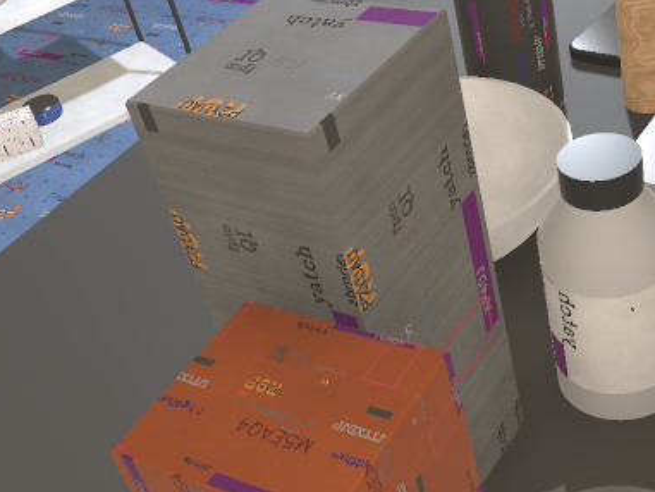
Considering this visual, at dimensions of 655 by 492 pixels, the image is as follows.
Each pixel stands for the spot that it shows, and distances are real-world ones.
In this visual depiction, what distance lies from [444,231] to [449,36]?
0.063 metres

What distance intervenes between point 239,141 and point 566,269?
142 mm

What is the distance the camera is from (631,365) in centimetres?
39.9

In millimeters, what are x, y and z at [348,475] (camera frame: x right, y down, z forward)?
(5, 58, 271)

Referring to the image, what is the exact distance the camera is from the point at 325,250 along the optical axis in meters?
0.308

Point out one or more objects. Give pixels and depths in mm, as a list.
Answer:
- bottle (612, 282): 375 mm

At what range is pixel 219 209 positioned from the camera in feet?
1.074

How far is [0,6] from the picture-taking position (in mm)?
2150

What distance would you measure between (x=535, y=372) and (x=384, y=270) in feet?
0.499

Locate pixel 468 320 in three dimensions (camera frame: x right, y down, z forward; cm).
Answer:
(4.9, 2.6, 37.3)

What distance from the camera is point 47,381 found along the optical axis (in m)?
0.524

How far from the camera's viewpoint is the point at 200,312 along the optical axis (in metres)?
0.538

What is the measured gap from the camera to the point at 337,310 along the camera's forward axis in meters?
0.324

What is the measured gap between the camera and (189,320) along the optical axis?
0.535 metres
